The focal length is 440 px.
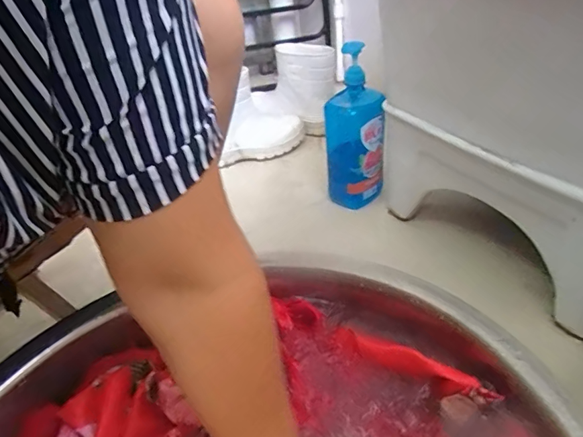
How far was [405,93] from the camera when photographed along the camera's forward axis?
64.0 centimetres

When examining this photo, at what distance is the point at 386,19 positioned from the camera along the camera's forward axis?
0.61 metres

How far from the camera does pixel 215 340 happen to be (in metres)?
0.28

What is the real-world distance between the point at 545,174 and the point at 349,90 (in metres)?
0.35

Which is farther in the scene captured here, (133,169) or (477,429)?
(477,429)

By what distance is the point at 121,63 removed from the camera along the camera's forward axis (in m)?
0.20

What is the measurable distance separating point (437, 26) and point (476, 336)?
0.38m

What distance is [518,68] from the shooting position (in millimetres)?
476

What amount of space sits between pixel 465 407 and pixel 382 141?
51.5 centimetres

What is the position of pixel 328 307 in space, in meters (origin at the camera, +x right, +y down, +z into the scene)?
(0.044, 0.104, 0.512)

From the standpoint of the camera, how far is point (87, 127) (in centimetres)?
21.3

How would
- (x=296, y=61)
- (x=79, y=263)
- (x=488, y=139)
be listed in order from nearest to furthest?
(x=488, y=139)
(x=79, y=263)
(x=296, y=61)

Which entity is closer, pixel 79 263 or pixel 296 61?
pixel 79 263

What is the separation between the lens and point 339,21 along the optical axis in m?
1.24

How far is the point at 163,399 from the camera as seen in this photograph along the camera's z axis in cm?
42.5

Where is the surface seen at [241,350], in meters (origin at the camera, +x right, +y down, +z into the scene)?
(-0.032, 0.086, 0.290)

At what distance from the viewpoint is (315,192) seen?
3.035 feet

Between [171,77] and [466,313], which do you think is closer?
[171,77]

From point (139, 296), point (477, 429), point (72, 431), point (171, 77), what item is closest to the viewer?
point (171, 77)

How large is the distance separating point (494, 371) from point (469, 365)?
2.5 centimetres

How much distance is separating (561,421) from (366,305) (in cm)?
21.1

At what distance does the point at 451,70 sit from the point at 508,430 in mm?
422

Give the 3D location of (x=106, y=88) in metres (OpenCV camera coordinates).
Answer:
(-0.083, -0.059, 0.204)
